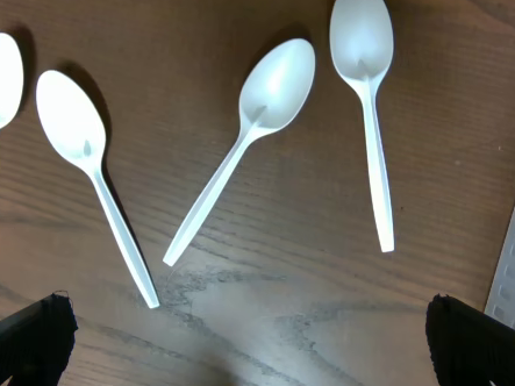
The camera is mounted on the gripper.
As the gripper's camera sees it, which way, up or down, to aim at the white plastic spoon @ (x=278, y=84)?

Up

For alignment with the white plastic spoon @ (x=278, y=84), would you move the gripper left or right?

Right

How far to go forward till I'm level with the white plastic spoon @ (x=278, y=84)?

0.161 m

